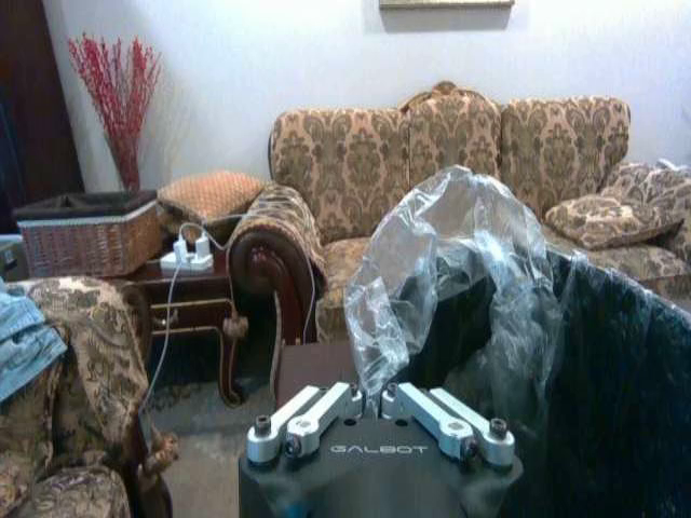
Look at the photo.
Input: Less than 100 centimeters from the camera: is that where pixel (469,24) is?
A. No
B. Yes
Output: A
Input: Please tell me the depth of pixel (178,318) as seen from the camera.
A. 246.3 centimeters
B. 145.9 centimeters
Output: B
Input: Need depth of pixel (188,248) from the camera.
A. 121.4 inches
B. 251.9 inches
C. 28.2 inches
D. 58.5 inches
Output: D
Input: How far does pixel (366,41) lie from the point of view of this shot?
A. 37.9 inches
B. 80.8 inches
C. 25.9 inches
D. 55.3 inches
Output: B
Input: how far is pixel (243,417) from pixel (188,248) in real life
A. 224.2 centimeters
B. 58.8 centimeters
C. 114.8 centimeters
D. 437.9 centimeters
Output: B
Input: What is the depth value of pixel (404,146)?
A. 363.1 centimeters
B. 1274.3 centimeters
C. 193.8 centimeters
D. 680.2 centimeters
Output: C
